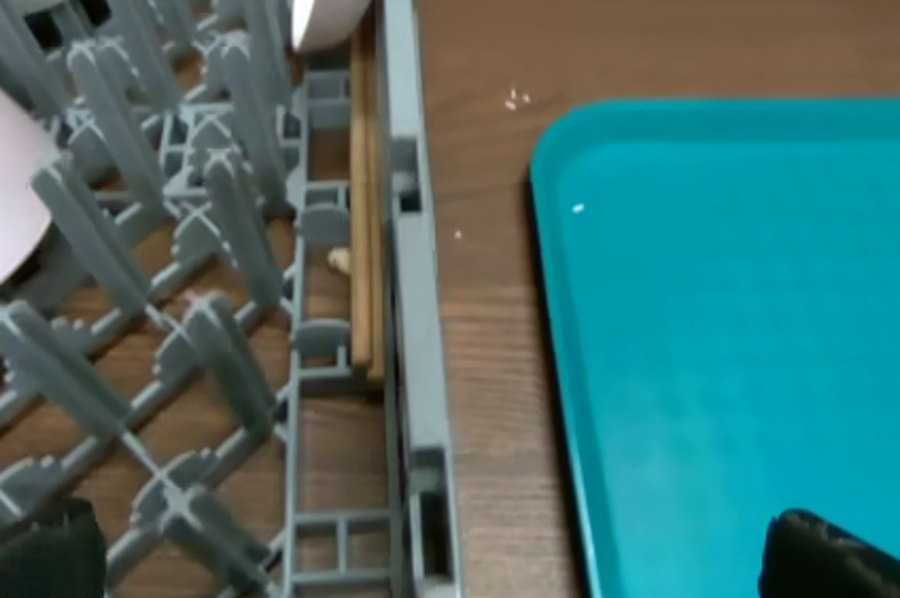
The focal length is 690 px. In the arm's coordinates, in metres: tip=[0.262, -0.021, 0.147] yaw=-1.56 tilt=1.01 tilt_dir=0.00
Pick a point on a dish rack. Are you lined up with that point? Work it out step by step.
Dish rack: at (177, 104)
Spot straight below the gripper: (425, 595)
Error right in the picture ≈ -0.118 m
Error up in the picture ≈ 0.219 m
Picture right, in the arm's axes = (cos(yaw), sin(yaw)) = (cos(-1.56), sin(-1.56)) = (0.011, -1.000)
Picture up, in the arm's axes = (-sin(yaw), cos(yaw)) = (1.000, 0.011)
Move = error right × picture right + error up × picture up = -0.118 × (0.011, -1.000) + 0.219 × (1.000, 0.011) = (0.218, 0.120) m
New position = tip + move = (0.262, -0.021) + (0.218, 0.120) = (0.480, 0.099) m
Distance to move = √(0.218² + 0.120²) = 0.249 m
Lined up (within 0.02 m)? 0.249 ≥ 0.02, so no
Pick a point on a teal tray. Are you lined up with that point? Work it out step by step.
Teal tray: at (828, 261)
Spot straight below the gripper: (425, 595)
Error right in the picture ≈ 0.176 m
Error up in the picture ≈ 0.149 m
Picture right, in the arm's axes = (cos(yaw), sin(yaw)) = (cos(-1.56), sin(-1.56)) = (0.011, -1.000)
Picture up, in the arm's axes = (-sin(yaw), cos(yaw)) = (1.000, 0.011)
Move = error right × picture right + error up × picture up = 0.176 × (0.011, -1.000) + 0.149 × (1.000, 0.011) = (0.151, -0.174) m
New position = tip + move = (0.262, -0.021) + (0.151, -0.174) = (0.413, -0.195) m
Distance to move = √(0.151² + (-0.174)²) = 0.230 m
Lined up (within 0.02 m)? 0.230 ≥ 0.02, so no
